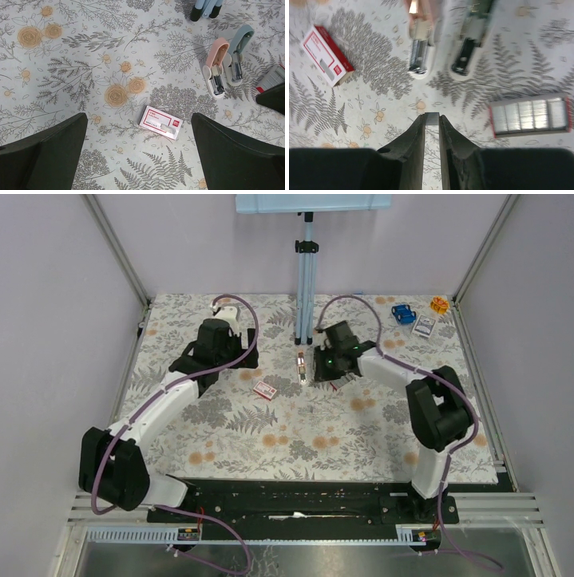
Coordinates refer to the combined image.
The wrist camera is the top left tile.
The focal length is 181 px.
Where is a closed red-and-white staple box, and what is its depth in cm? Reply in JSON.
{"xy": [161, 123], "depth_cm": 30.7}
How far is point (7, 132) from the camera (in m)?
0.290
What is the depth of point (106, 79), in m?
0.320
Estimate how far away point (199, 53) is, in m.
0.349
